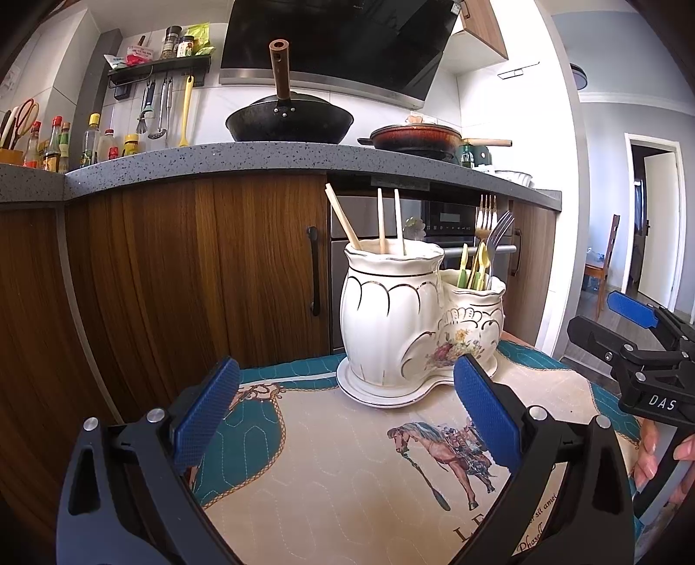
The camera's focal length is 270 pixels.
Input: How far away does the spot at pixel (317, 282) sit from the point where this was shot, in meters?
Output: Approximately 0.442 meters.
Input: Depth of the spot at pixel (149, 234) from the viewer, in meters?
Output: 0.320 meters or so.
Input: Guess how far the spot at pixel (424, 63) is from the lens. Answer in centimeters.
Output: I'd estimate 83.1 centimeters.
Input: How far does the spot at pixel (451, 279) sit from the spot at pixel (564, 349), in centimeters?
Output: Straight line: 138.1 centimeters.
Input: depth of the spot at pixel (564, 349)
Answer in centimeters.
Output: It's about 105.8 centimeters away.
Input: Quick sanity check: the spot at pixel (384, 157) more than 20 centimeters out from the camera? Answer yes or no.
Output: Yes
